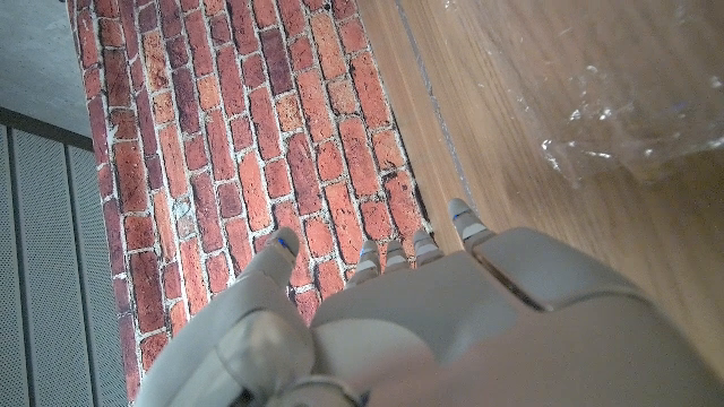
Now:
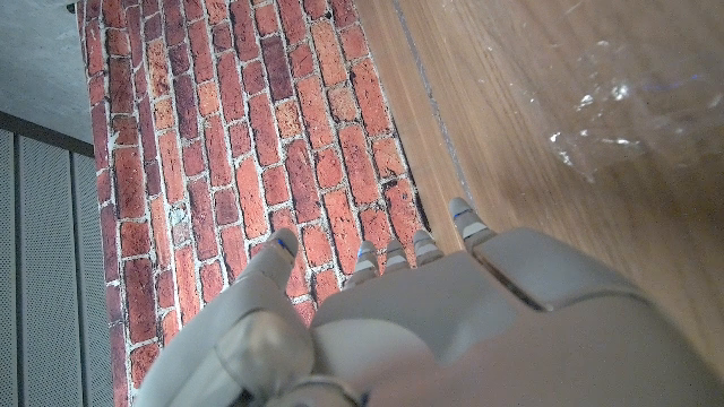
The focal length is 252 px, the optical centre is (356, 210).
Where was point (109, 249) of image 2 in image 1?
[114, 243]
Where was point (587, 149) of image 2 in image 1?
[574, 159]
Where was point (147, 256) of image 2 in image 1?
[152, 249]
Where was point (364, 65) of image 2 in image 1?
[363, 58]
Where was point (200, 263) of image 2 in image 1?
[206, 256]
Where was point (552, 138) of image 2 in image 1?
[544, 145]
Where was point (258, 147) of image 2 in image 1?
[260, 141]
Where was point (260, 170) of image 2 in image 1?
[262, 163]
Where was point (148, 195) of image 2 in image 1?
[150, 189]
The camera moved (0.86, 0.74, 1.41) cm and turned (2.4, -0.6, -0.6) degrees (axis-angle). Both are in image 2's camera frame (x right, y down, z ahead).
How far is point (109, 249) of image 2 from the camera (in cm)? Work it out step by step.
In image 1: (114, 243)
Lens distortion: small
Without the rotation = (114, 243) rotated by (-2.4, 0.6, 0.6) degrees = (117, 251)
Parallax in x = 117 - 109 = 8 px, too small to triangulate
Depth ≈ 64.1 cm
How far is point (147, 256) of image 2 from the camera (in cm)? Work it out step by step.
In image 1: (152, 249)
Lens distortion: small
Without the rotation = (152, 249) rotated by (-2.4, 0.6, 0.6) degrees = (154, 257)
Parallax in x = 154 - 147 = 7 px, too small to triangulate
Depth ≈ 65.6 cm
